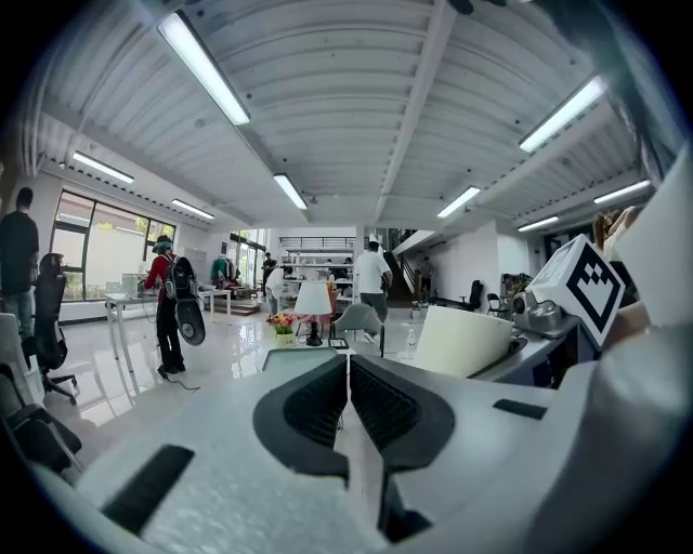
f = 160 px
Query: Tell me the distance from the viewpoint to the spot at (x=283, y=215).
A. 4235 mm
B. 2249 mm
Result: A
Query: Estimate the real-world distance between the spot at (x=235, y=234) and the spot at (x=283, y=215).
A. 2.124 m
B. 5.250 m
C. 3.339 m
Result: A
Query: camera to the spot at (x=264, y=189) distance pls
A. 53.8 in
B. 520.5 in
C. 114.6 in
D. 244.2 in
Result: C
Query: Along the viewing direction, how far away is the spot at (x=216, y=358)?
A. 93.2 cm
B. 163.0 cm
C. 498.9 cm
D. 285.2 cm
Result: B
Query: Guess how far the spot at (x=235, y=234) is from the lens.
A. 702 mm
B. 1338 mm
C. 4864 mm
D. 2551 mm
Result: C
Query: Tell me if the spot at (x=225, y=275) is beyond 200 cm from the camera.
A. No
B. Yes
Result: B
